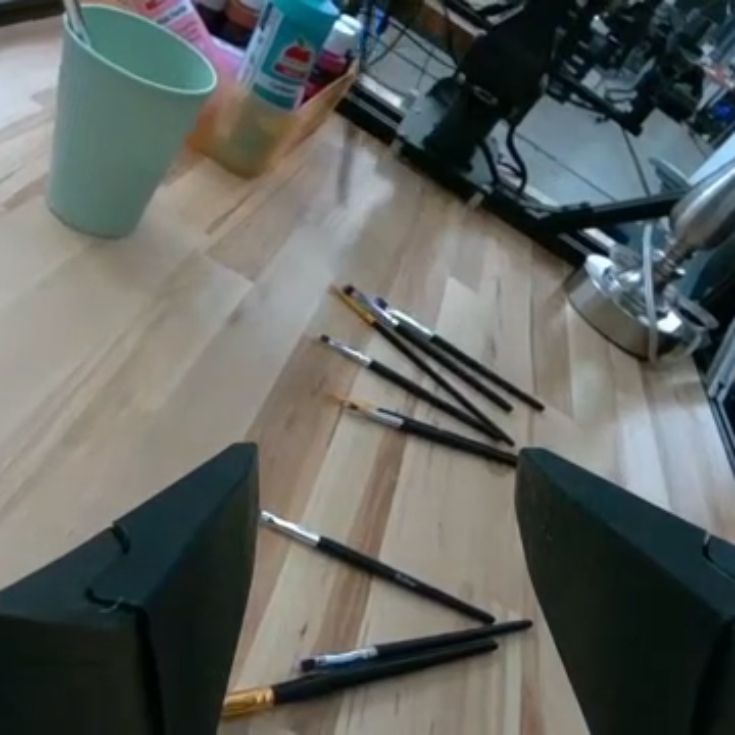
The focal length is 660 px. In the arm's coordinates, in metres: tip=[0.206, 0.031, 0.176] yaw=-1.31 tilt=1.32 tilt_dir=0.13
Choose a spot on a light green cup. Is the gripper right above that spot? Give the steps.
Light green cup: pixel (137, 80)
Where the gripper would land: below the picture
Offset right in the picture ≈ -0.096 m
Offset up in the picture ≈ 0.266 m
Picture right, in the arm's axes = (cos(yaw), sin(yaw)) = (cos(-1.31), sin(-1.31)) = (0.258, -0.966)
Picture up, in the arm's axes = (-sin(yaw), cos(yaw)) = (0.966, 0.258)
Move = offset right × picture right + offset up × picture up = -0.096 × (0.258, -0.966) + 0.266 × (0.966, 0.258) = (0.232, 0.161) m
New position = tip + move = (0.206, 0.031) + (0.232, 0.161) = (0.438, 0.192) m
Length of the move = √(0.232² + 0.161²) = 0.282 m
Lined up (within 0.02 m)? 0.282 ≥ 0.02, so no
